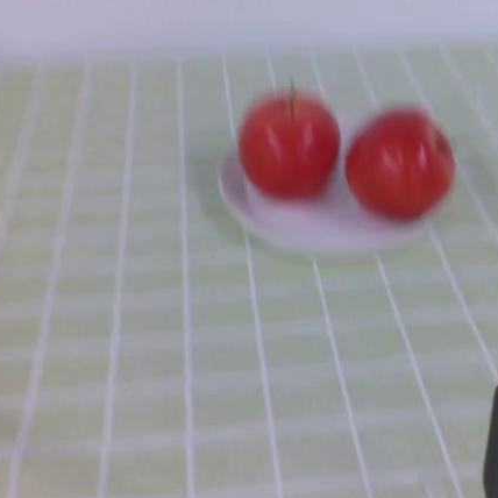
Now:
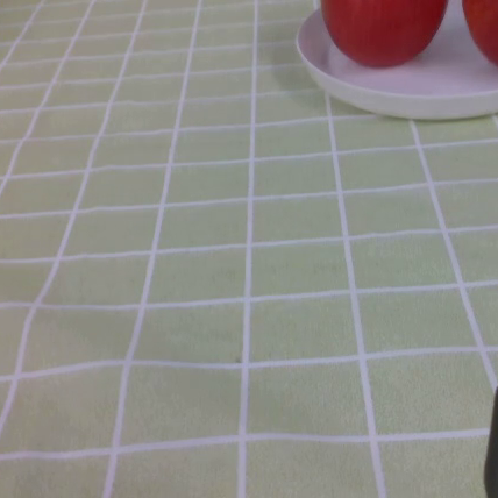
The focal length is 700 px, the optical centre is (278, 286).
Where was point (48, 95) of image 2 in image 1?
[1, 223]
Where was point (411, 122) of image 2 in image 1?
[313, 257]
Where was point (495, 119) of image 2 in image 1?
[377, 257]
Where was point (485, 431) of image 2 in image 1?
out of view
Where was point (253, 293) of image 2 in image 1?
[193, 429]
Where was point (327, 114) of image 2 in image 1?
[246, 248]
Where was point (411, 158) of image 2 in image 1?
[313, 297]
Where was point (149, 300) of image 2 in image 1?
[111, 440]
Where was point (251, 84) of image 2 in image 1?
[181, 215]
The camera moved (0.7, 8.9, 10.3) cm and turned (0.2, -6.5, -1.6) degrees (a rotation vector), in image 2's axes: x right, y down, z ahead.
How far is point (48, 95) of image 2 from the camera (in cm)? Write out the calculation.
Match in image 1: (1, 223)
Lens distortion: small
Corrected for the turn = (1, 223) rotated by (-0.2, 6.5, 1.6) degrees = (91, 221)
Shift in y = 221 - 95 = 126 px
Pixels from centre = 221 - 286 = -65 px
Depth = (focal length * move down - pixels from centre * move ahead) / shift = (700 * 8.9 - (-65) * 10.3) / 126 = (6230 - (-669.5)) / 126 = 6899.5 / 126 = 54.8 cm
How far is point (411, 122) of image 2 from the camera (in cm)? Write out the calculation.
Match in image 1: (313, 257)
Lens distortion: small
Corrected for the turn = (313, 257) rotated by (-0.2, 6.5, 1.6) degrees = (394, 261)
Shift in y = 261 - 122 = 139 px
Pixels from centre = 261 - 286 = -25 px
Depth = (focal length * move down - pixels from centre * move ahead) / shift = (700 * 8.9 - (-25) * 10.3) / 139 = (6230 - (-257.5)) / 139 = 6487.5 / 139 = 46.7 cm
